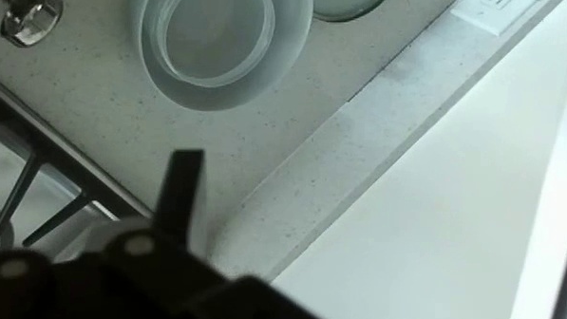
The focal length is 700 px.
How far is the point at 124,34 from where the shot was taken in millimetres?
645

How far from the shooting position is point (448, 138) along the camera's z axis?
0.796 metres

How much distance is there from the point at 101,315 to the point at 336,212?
697 mm

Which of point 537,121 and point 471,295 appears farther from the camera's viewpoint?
point 537,121

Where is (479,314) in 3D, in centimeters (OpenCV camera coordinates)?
(18.1, 14.3, 66.8)

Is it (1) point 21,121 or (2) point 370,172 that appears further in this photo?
(2) point 370,172

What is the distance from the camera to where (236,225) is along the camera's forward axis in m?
0.840

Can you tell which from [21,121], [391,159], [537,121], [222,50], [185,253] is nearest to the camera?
[185,253]

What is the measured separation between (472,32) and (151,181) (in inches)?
16.52

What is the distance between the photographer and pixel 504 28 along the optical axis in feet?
2.706

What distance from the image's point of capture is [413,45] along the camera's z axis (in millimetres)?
866

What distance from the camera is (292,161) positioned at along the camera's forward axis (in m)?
0.852

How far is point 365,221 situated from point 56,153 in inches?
13.51

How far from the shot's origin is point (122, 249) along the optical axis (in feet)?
0.373

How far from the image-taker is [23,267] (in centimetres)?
10.7

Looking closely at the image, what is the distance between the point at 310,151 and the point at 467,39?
9.17 inches

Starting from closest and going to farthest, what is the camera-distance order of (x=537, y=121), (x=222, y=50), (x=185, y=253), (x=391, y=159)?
(x=185, y=253) < (x=222, y=50) < (x=537, y=121) < (x=391, y=159)

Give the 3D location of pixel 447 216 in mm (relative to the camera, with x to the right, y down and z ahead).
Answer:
(171, 59, 742)

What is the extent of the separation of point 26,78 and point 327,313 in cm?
38.5

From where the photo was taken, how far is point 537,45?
0.812m

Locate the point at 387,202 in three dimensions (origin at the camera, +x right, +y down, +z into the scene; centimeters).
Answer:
(11.5, 4.7, 78.6)

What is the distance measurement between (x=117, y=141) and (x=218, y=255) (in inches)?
8.04

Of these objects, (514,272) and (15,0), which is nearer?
(15,0)
